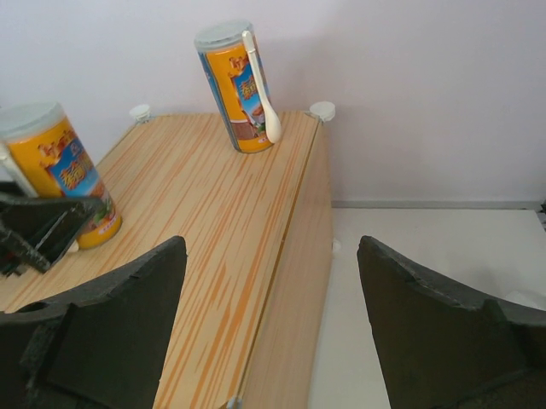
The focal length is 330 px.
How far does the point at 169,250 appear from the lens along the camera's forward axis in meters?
0.123

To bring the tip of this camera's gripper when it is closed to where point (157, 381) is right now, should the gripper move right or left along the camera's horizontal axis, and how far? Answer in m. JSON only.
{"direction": "left", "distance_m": 0.038}

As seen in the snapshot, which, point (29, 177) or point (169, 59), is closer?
point (29, 177)

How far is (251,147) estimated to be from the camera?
42.8cm

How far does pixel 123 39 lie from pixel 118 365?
2.119ft

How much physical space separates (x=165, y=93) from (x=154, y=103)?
3.9 cm

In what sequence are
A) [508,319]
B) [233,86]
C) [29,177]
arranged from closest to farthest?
1. [508,319]
2. [29,177]
3. [233,86]

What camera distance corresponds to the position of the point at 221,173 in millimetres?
416

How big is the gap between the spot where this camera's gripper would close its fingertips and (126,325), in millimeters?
74

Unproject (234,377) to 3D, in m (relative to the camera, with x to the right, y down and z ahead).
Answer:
(-0.029, 0.119, 0.228)

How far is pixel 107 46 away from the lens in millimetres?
600

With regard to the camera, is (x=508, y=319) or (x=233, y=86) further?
(x=233, y=86)

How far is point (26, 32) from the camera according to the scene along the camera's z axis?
608 millimetres

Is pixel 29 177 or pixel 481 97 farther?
pixel 481 97

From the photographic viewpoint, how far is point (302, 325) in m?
0.406

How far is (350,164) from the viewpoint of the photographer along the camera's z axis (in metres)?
0.709

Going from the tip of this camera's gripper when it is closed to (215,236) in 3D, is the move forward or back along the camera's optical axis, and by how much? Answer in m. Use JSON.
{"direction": "forward", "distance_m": 0.186}

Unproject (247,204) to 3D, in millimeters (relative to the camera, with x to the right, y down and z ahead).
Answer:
(-30, 0, 363)

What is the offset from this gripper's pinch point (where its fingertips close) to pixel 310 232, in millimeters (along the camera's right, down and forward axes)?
(47, 19, 281)

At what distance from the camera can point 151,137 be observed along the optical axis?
1.666 ft

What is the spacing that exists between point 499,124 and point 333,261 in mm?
388

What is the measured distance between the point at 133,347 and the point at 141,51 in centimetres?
62.9

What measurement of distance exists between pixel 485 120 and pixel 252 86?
1.477ft

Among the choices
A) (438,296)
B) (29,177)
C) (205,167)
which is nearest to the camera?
(438,296)

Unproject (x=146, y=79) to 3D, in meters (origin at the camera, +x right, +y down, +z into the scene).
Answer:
(-0.249, -0.240, 0.637)

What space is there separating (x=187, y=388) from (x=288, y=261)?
0.476ft

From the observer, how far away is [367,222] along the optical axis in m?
0.713
